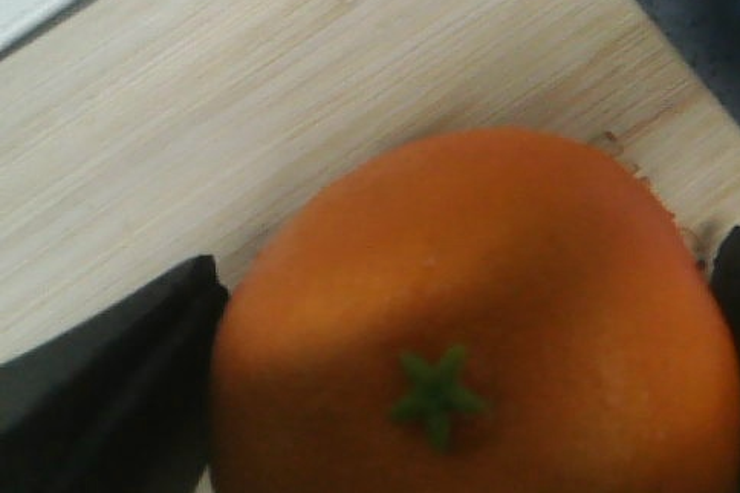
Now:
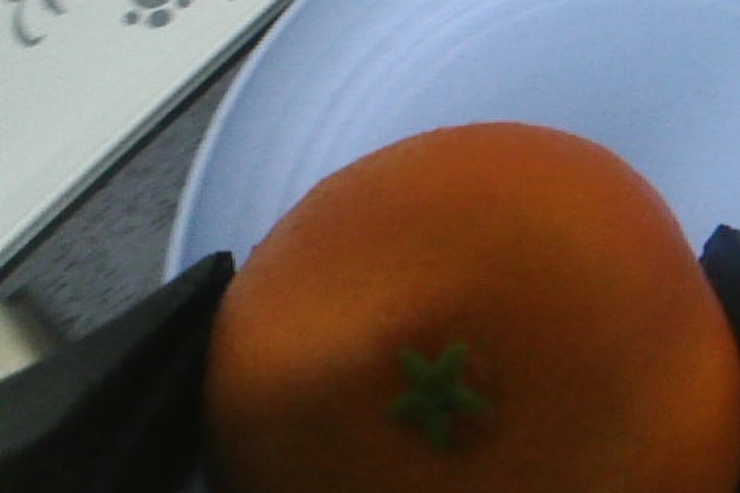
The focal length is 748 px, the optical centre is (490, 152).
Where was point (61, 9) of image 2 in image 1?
out of view
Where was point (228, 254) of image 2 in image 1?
on the gripper
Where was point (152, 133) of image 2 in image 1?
out of view
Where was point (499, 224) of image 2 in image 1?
moved
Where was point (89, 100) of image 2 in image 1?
out of view
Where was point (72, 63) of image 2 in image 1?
out of view
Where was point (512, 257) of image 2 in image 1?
moved
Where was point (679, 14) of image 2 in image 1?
out of view
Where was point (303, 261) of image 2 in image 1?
on the gripper
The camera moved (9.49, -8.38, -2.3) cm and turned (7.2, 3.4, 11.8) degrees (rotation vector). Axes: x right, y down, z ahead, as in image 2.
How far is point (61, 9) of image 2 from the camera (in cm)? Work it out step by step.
Match in image 1: out of view, so can't triangulate
Depth ≈ 23.3 cm
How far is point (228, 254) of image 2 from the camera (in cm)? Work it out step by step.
Match in image 1: it moves with the camera, so can't triangulate
Depth ≈ 11.0 cm
